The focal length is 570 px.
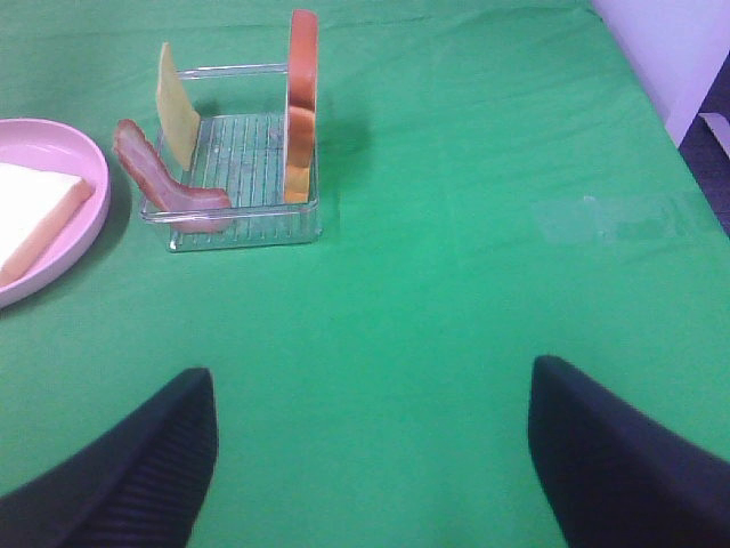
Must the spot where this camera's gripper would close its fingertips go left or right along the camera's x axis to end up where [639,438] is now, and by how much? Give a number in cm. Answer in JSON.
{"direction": "right", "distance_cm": 4.0}

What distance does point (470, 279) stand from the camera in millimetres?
434

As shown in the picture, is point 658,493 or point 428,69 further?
point 428,69

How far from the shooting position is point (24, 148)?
0.523 metres

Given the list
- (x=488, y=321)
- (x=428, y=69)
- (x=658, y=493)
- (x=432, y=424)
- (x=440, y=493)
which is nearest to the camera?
(x=658, y=493)

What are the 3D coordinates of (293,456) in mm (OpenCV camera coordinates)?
(-44, 124, 353)

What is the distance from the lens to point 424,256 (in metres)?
0.449

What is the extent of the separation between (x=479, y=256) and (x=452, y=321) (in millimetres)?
66

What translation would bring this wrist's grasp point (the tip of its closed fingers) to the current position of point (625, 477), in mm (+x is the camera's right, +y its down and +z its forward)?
(37, 1, -37)

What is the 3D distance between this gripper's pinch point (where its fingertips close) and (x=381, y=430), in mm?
254

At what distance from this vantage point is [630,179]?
0.498 m

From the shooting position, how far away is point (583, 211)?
475 millimetres

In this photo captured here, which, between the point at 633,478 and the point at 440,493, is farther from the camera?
the point at 440,493

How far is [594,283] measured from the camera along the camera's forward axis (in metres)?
0.430

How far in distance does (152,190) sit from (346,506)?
0.870ft

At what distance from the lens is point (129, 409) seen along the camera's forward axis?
37.3 centimetres

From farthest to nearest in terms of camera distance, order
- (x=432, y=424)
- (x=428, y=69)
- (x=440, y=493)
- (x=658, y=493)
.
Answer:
(x=428, y=69)
(x=432, y=424)
(x=440, y=493)
(x=658, y=493)

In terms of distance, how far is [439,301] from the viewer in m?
0.421

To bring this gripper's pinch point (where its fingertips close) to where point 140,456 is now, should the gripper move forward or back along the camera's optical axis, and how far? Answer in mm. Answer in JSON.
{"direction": "back", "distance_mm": 36}

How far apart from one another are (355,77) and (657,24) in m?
0.317

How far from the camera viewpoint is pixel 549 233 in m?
0.461

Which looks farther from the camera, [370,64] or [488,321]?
[370,64]

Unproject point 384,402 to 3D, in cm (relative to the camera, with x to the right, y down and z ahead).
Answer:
(1.3, 9.7, 37.3)

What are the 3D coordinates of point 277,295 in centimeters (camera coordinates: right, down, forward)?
(-6.6, 3.1, 42.8)

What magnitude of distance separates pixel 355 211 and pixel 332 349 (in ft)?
0.432

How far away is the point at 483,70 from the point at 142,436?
0.581 m

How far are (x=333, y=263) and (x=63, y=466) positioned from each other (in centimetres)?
36.5
